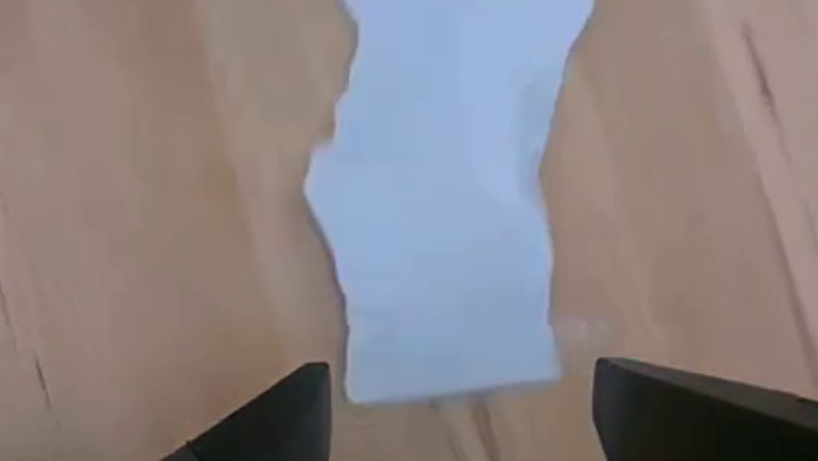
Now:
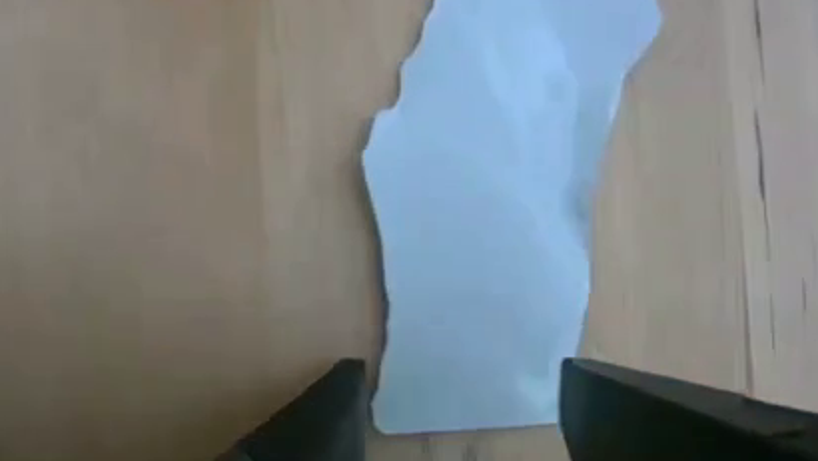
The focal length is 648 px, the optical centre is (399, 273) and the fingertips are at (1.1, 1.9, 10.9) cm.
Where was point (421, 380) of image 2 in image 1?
[391, 359]
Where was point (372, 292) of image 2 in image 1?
[329, 292]
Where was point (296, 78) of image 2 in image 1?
[249, 139]
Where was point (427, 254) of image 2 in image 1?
[383, 253]
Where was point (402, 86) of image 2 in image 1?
[336, 121]
